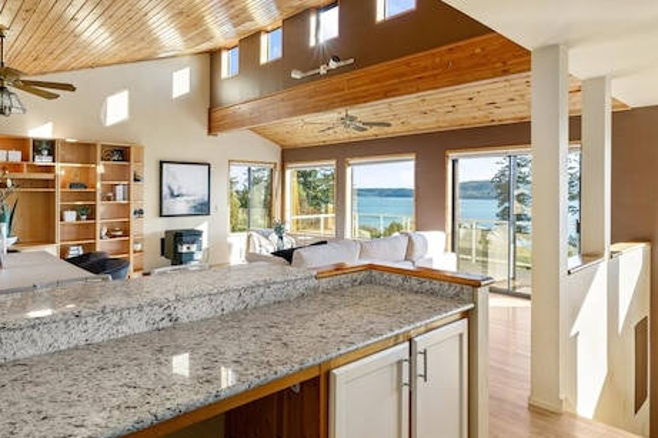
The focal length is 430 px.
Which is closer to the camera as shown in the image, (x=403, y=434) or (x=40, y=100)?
(x=403, y=434)

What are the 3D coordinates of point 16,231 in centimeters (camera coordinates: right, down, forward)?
(-466, 19, 610)

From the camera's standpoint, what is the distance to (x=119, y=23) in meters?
4.19

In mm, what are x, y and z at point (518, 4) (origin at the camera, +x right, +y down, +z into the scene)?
(990, -1127, 2279)

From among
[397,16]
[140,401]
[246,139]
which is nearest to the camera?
[140,401]

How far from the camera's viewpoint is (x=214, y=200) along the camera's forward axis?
27.7 feet

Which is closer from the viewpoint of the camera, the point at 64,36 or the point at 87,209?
the point at 64,36

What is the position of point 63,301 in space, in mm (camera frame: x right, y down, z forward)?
(-979, 304, 1541)

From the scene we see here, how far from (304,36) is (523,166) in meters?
3.74

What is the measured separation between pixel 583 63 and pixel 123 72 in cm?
670

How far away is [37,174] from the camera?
5.93m

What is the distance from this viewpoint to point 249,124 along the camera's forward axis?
736 centimetres

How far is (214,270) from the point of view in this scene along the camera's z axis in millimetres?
2213

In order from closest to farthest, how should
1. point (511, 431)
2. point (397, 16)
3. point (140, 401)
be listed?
point (140, 401) < point (511, 431) < point (397, 16)

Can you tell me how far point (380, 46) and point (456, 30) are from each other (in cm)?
109

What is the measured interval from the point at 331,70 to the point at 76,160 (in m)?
4.30

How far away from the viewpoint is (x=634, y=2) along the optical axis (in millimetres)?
2294

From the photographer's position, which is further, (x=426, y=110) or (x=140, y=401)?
(x=426, y=110)

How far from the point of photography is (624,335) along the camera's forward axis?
441cm

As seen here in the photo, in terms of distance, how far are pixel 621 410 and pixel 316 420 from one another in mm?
4083

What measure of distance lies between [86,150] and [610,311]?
718cm

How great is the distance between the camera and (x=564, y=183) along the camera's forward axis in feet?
9.91

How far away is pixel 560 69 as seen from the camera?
2.94 metres
